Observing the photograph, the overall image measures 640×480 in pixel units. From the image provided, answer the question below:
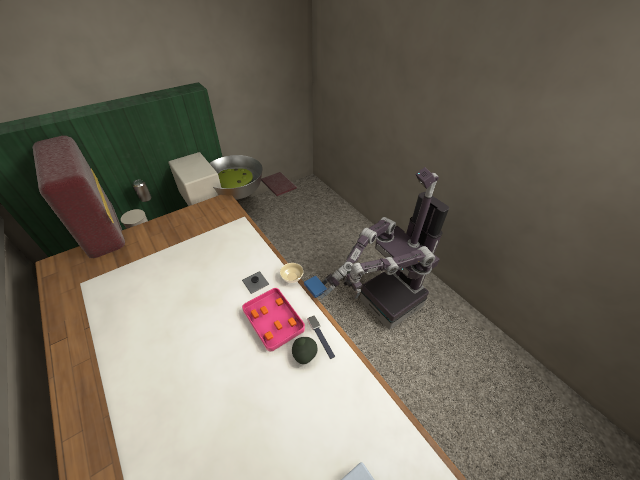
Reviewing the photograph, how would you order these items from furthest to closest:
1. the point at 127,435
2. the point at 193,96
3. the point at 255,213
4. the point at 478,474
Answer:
1. the point at 255,213
2. the point at 193,96
3. the point at 478,474
4. the point at 127,435

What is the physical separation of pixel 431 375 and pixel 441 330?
0.425 m

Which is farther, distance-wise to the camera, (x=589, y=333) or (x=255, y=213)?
(x=255, y=213)

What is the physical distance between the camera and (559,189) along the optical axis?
1.940 m

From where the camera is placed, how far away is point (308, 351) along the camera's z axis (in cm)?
175.1

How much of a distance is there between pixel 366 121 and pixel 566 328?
2345 millimetres

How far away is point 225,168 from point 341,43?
160.6 centimetres

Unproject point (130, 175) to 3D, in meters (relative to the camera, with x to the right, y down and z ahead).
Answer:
(-1.644, -0.560, 2.786)

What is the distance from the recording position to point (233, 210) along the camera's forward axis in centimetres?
274.1

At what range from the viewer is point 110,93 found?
2.566 metres

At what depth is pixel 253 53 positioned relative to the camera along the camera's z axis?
3.022 metres

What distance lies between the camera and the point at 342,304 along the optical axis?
2935 millimetres

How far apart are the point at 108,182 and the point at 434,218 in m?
2.646

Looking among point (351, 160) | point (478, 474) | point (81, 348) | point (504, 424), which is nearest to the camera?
point (81, 348)

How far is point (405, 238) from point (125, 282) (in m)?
2.021

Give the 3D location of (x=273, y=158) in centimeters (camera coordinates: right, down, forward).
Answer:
(-56.2, -98.4, 387.7)

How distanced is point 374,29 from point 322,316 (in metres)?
2.288

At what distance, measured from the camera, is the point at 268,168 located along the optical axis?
12.870ft

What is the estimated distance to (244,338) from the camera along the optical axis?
6.247 feet

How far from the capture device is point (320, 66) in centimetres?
334.2

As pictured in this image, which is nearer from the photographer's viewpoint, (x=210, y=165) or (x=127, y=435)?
(x=127, y=435)

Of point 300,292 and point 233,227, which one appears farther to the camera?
point 233,227

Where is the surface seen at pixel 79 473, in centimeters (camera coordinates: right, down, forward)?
(-108.3, 105.2, 144.6)
